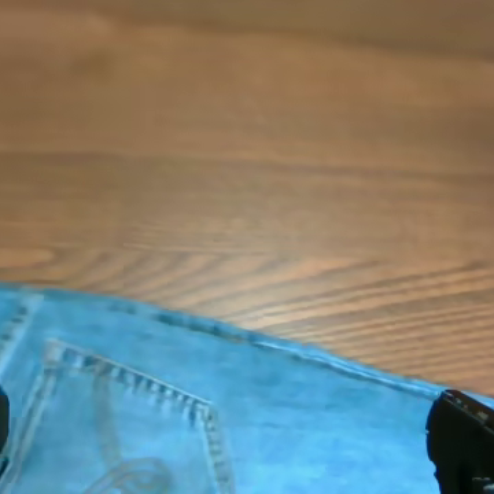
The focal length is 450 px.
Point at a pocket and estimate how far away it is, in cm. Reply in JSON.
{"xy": [117, 434], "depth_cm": 28.5}
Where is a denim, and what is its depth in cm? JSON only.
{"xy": [169, 402], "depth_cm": 29.6}
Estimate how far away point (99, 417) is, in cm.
28.4
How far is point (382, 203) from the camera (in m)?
0.406
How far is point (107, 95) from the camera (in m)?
0.402
